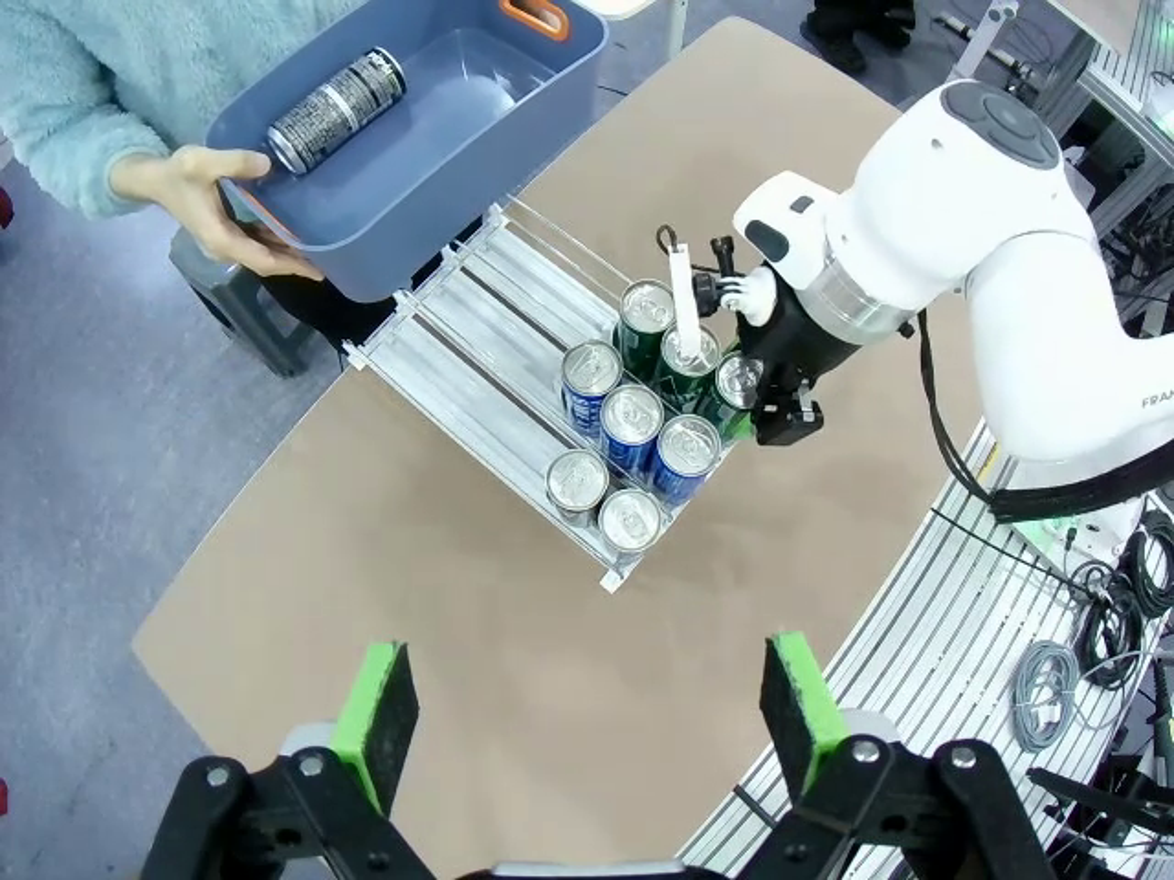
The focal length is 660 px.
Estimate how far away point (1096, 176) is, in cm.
149.8
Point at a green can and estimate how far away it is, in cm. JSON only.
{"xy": [646, 307], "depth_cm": 55.7}
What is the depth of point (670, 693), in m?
0.614
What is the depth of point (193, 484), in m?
1.555
